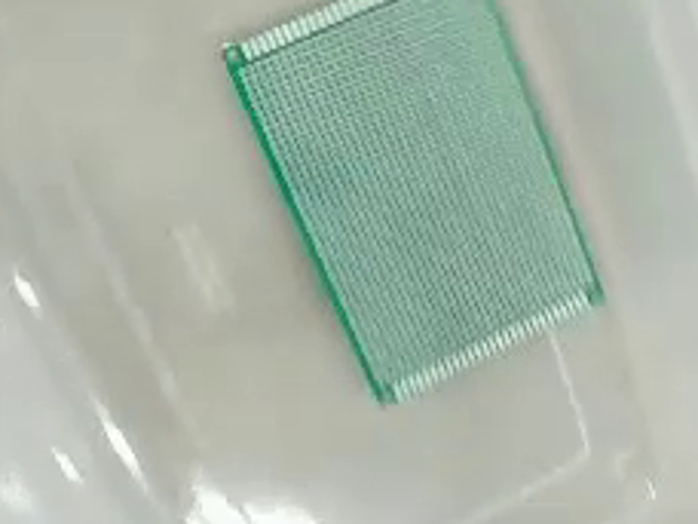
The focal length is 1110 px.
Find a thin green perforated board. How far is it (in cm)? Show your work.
Location: (384, 99)
Edges: (302, 228), (541, 126)
Apparent size = sqrt((541 - 302)^2 + (228 - 126)^2) = 260 px
True size: about 7.8 cm
Depth = focal length * true size / apparent size = 1110 * 7.8 / 260 = 33.3 cm
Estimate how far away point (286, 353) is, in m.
0.334
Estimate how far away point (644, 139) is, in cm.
33.4
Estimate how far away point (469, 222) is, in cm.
33.5
